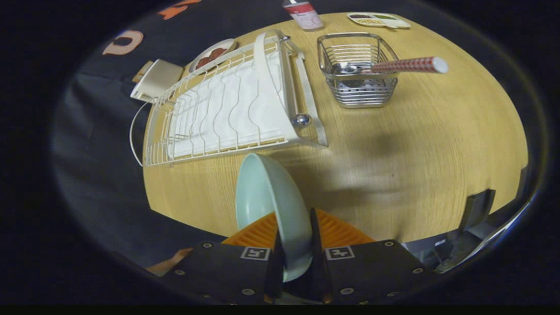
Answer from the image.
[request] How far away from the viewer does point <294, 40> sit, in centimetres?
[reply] 27.5 cm from the camera.
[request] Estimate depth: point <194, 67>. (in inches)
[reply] Around 16.8 in.
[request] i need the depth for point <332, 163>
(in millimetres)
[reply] 217 mm or so.
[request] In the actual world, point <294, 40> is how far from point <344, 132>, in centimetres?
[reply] 26.1 cm
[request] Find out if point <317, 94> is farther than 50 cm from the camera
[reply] nope
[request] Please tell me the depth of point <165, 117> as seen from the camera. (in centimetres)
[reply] Depth: 46.6 cm.
